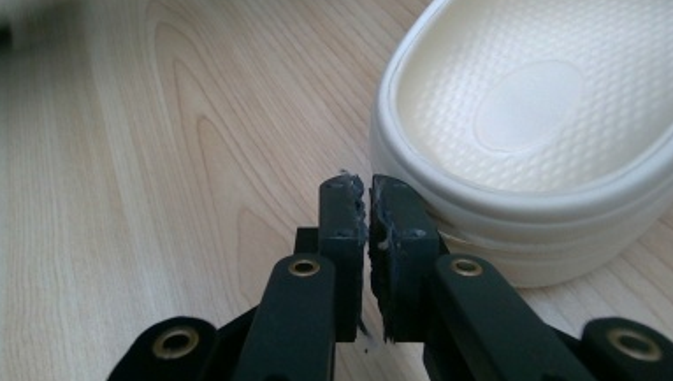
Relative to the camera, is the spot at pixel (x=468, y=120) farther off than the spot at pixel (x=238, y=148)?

Nope

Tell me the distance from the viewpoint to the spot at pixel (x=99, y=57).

Depth: 22.4 centimeters.

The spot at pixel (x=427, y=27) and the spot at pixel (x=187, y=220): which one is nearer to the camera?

Closer: the spot at pixel (x=427, y=27)

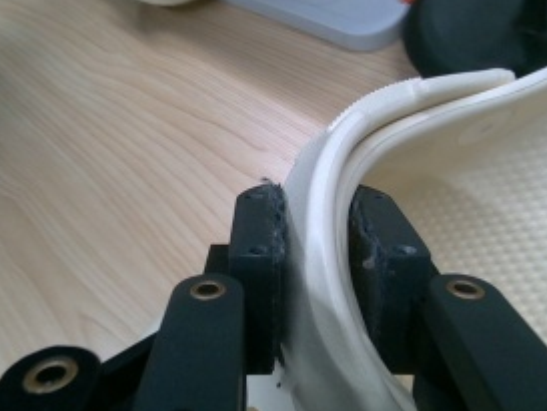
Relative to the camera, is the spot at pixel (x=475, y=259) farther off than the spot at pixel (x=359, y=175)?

Yep

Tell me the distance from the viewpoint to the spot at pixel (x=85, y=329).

Depth: 22.5 centimeters.

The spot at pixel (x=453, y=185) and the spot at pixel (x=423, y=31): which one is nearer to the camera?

Closer: the spot at pixel (x=453, y=185)

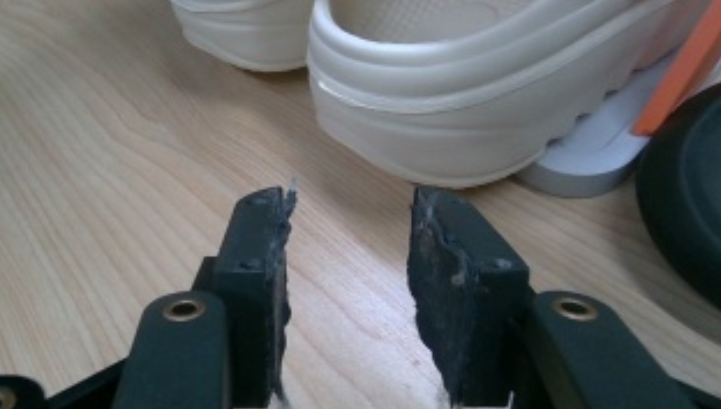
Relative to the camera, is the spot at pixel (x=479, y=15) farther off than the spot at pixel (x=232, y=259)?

Yep

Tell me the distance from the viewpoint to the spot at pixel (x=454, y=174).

Depth: 16.3 centimeters.

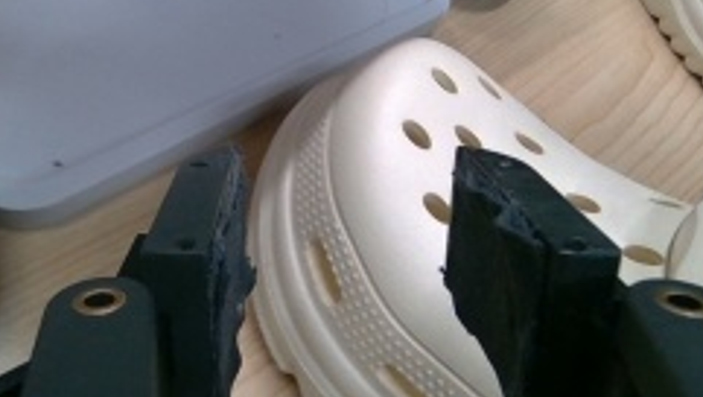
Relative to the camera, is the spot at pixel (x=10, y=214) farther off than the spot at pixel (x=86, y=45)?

Nope

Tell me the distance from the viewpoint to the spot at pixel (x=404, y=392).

Depth: 16.5 centimeters.

